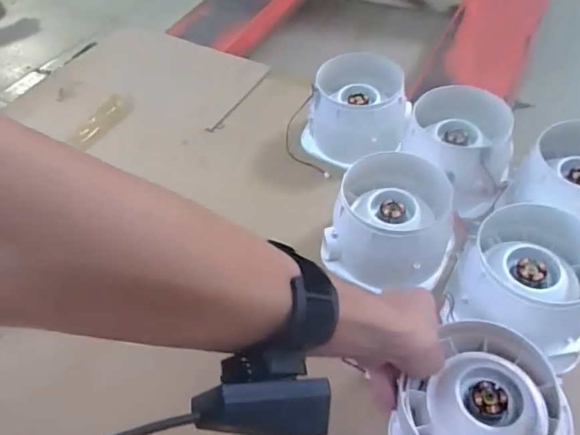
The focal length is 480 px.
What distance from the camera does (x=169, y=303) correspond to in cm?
19.5

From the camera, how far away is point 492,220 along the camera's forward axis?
1.611 feet

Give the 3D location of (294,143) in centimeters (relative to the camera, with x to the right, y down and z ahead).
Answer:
(0.6, -10.7, 69.1)

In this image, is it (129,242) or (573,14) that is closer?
(129,242)

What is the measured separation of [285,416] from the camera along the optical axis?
24.7cm

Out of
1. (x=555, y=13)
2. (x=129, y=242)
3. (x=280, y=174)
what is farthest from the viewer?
(x=555, y=13)

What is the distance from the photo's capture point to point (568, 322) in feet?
1.403

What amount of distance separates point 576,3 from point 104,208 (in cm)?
171.6

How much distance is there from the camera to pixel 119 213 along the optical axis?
16.9cm

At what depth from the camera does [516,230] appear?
49.9 cm

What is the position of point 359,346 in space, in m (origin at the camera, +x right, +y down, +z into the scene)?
(0.043, 0.081, 0.301)

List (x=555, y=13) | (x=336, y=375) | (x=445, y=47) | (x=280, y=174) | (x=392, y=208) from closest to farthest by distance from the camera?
1. (x=336, y=375)
2. (x=392, y=208)
3. (x=280, y=174)
4. (x=445, y=47)
5. (x=555, y=13)

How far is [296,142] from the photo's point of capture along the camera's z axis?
2.269 ft

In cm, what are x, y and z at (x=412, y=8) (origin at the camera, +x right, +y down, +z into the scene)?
(29.9, -51.0, 116.7)

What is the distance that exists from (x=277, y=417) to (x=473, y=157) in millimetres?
392

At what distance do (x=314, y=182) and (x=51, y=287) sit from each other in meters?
0.476

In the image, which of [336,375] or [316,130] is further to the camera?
[316,130]

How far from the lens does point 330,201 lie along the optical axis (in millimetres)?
620

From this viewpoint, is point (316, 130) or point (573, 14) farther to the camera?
point (573, 14)

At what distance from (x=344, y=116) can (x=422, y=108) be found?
0.097 m

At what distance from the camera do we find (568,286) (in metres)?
0.446

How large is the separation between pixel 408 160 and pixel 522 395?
25.6 cm

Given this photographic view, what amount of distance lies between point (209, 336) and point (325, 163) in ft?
1.461
